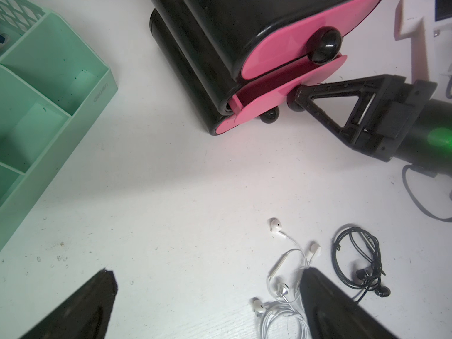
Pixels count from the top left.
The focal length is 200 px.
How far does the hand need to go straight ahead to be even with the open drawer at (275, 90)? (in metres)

0.174 m

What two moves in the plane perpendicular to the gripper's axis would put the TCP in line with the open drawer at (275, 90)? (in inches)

3.0 in to the right; 2.3 in up

